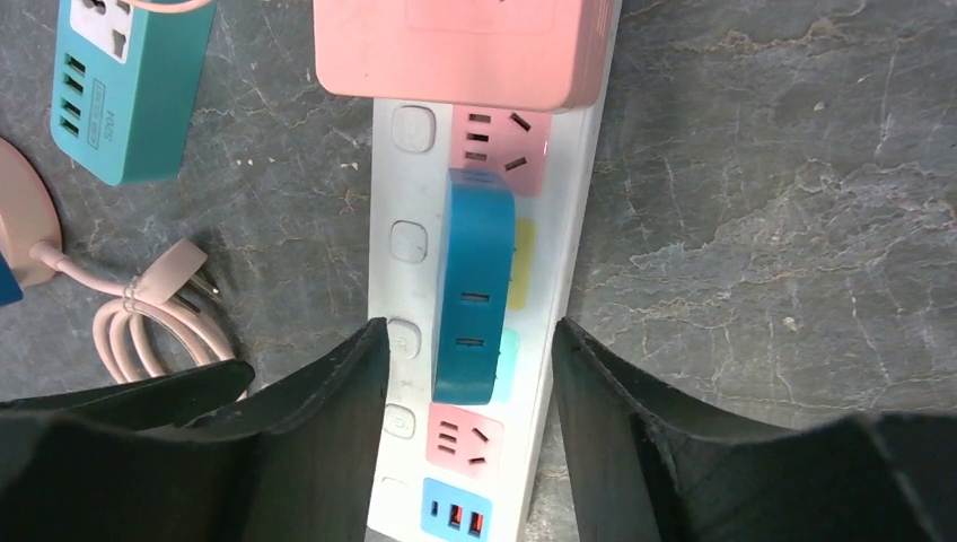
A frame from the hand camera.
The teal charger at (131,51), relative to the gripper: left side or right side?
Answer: Left.
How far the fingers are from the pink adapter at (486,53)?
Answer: 8.0 cm.
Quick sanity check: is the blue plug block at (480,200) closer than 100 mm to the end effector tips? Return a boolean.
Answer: True
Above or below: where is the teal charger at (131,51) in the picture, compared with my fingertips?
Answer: Above.
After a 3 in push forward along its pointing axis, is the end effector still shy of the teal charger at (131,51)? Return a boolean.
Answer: True
